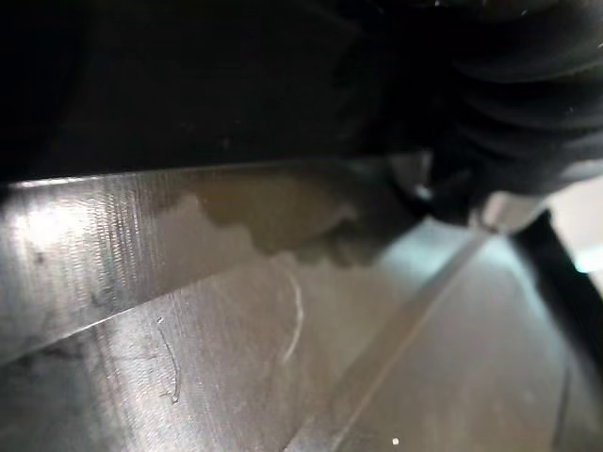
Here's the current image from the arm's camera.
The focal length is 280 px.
Between the surface at (101, 40) and the dark housing @ (188, 74), how far is it, in meters? Leave out the unit.
=> 0.012
I'm trying to tell which is farther from the camera, the surface at (247, 146) or the surface at (34, 104).
=> surface at (247, 146)
Next, the distance between the surface at (74, 51) and the surface at (70, 200). In meters, please. Leave out the unit.
=> 0.021
What depth would a depth sensor at the camera report for the dark housing @ (188, 74), in meters? Leave out the unit.
=> 0.044
depth of the surface at (70, 200)
In meters, please. Leave out the unit.
=> 0.044
